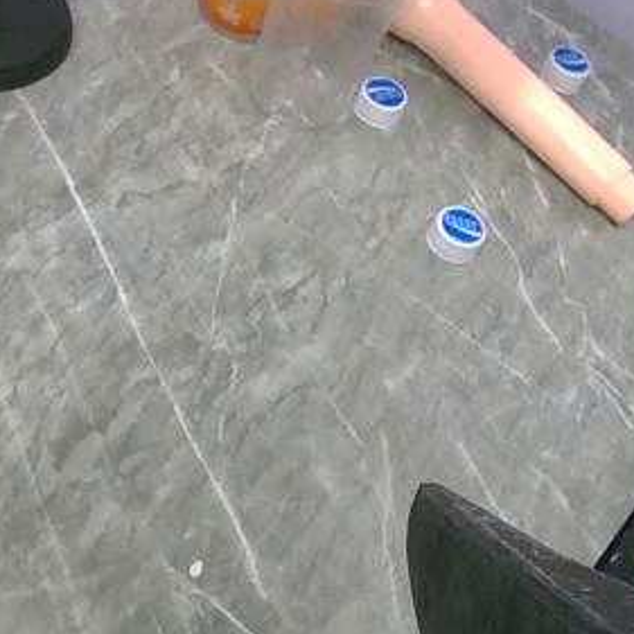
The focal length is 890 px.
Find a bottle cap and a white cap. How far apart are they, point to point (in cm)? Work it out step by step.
Bottle cap: pixel (565, 71), depth ≈ 58.2 cm
White cap: pixel (459, 229), depth ≈ 49.5 cm
Gap across the image ≈ 15.6 cm
Depth gap = 58.2 − 49.5 = 8.7 cm
Distance = √(gap across the image² + depth gap²) = √(15.6² + 8.7²) = 17.9 cm
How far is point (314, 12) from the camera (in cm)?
47.2
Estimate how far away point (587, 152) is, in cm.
52.5
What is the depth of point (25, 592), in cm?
37.1
